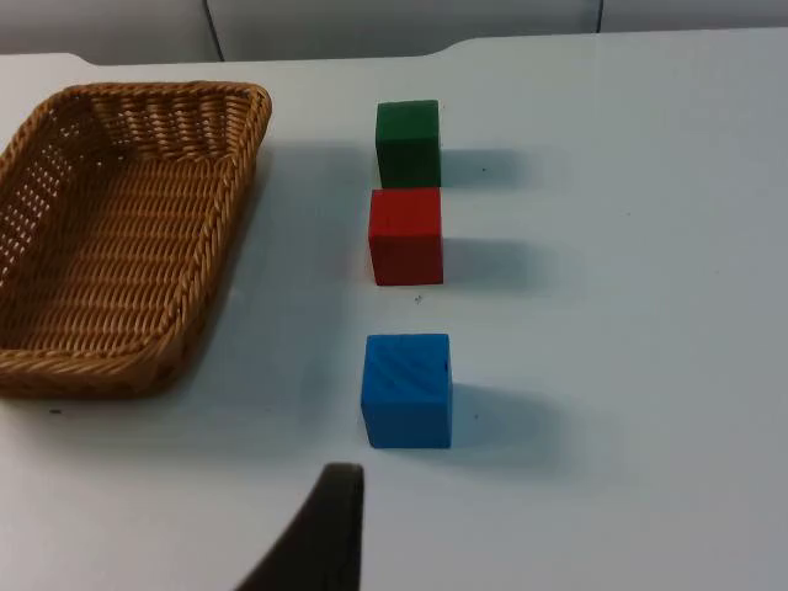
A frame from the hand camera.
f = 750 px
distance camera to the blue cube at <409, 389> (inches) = 16.5
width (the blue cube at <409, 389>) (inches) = 2.0
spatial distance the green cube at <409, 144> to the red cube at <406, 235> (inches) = 3.9
